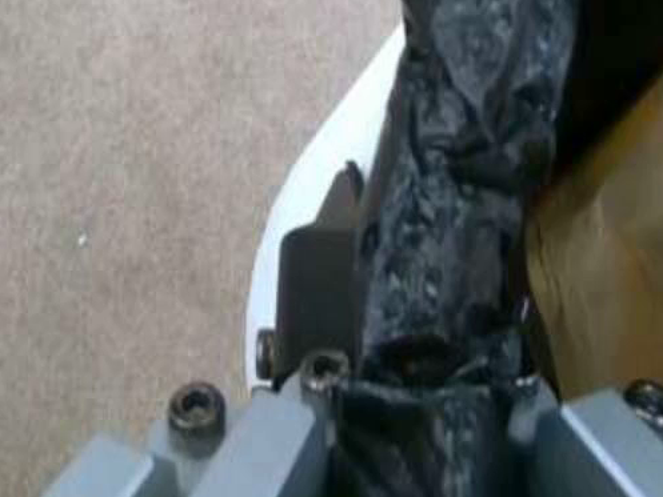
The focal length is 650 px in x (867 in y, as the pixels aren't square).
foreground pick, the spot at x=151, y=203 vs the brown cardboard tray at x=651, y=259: the brown cardboard tray at x=651, y=259
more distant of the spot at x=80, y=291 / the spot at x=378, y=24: the spot at x=378, y=24
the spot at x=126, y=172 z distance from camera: 536 mm
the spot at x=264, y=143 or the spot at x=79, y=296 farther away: the spot at x=264, y=143
